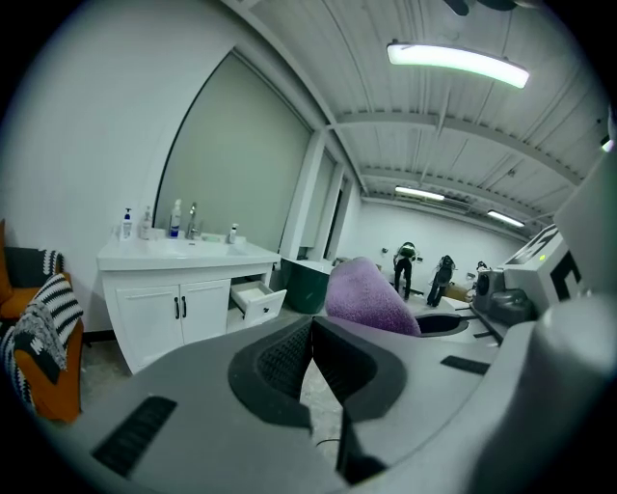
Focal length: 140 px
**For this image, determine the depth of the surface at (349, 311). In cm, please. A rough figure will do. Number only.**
11

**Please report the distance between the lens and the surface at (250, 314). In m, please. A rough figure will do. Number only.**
0.70

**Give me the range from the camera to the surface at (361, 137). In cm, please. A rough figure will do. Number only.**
219

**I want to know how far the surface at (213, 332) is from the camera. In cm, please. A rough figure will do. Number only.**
72

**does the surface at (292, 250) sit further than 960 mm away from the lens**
yes

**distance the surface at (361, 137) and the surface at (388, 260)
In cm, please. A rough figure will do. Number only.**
349

